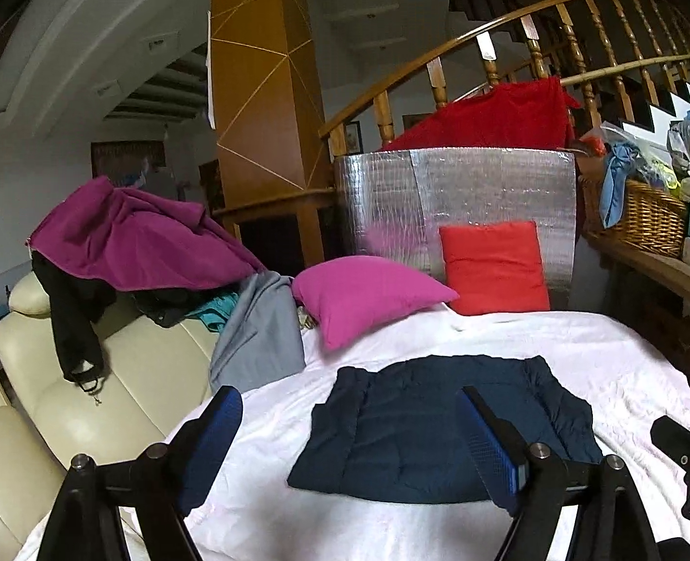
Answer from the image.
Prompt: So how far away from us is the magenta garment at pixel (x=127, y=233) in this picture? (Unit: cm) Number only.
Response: 56.7

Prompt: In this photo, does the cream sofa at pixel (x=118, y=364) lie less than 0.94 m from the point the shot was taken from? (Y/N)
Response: Y.

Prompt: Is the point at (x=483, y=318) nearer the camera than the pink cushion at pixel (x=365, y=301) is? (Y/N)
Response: N.

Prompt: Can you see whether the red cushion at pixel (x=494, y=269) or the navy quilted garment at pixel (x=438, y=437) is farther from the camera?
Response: red cushion

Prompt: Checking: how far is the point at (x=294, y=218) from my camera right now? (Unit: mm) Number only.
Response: 1080

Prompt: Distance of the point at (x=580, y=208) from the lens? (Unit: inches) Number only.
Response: 34.5

